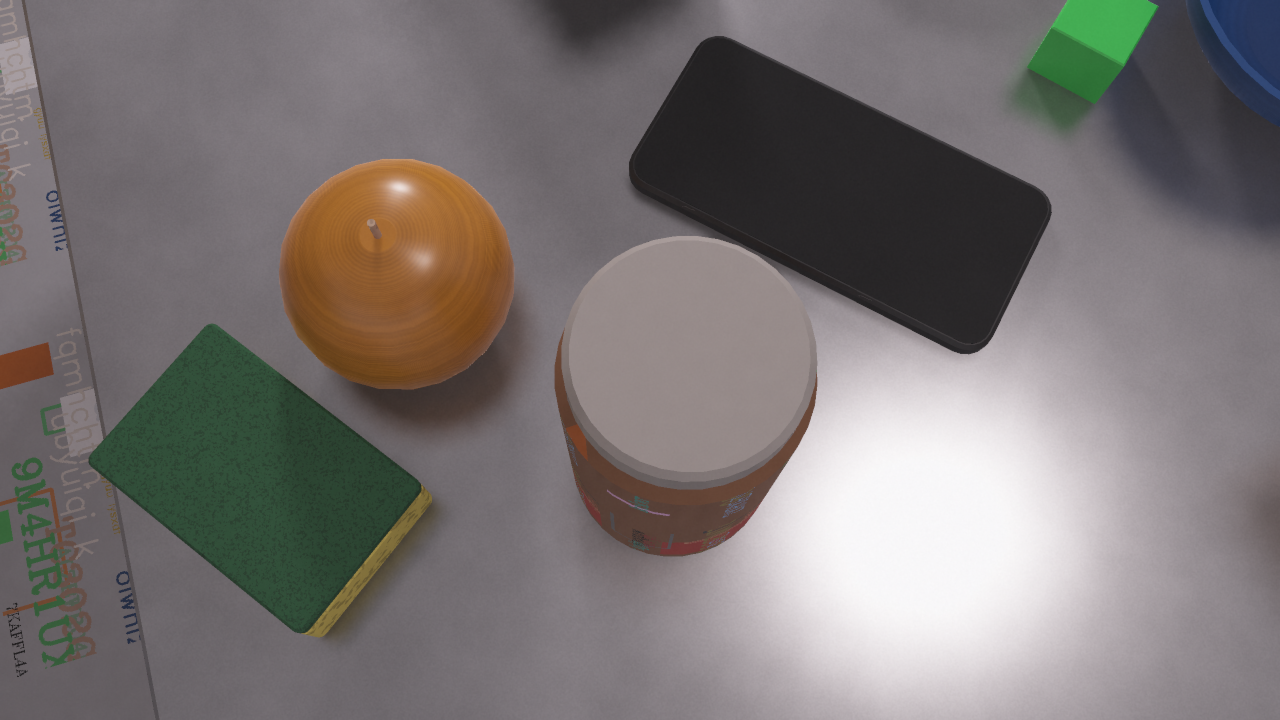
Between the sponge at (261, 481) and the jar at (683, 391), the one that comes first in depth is the jar.
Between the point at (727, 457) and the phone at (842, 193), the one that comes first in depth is the point at (727, 457).
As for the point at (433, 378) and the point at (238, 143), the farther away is the point at (238, 143).
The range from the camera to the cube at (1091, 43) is 44.2 centimeters.
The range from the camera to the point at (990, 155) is 46.2 centimeters.
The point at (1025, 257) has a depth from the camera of 44.2 centimeters.
